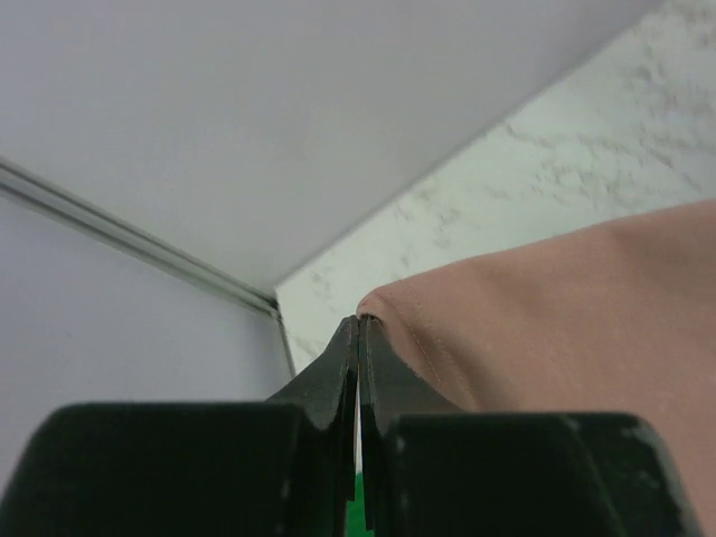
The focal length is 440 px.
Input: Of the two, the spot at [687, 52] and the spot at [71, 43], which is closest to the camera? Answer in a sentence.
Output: Weighing the spot at [687, 52] against the spot at [71, 43] for camera distance, the nearer is the spot at [71, 43].
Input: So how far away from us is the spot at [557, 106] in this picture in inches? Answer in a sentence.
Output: From the lens, the spot at [557, 106] is about 25.3 in away.
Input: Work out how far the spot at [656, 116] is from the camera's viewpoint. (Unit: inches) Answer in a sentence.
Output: The depth of the spot at [656, 116] is 21.9 in.
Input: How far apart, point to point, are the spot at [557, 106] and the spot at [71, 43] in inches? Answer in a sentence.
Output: The vector from the spot at [557, 106] to the spot at [71, 43] has a length of 24.3 in.
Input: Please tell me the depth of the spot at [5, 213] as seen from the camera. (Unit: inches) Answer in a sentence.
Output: The camera's distance to the spot at [5, 213] comes out to 19.5 in.
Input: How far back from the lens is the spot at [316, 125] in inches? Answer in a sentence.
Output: Seen from the camera, the spot at [316, 125] lies at a depth of 23.7 in.
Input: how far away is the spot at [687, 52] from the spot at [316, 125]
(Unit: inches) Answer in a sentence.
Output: The distance separating the spot at [316, 125] and the spot at [687, 52] is roughly 19.6 in.
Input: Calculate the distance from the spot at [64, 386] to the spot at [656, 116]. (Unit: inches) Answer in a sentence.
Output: The estimated distance from the spot at [656, 116] to the spot at [64, 386] is 29.8 in.
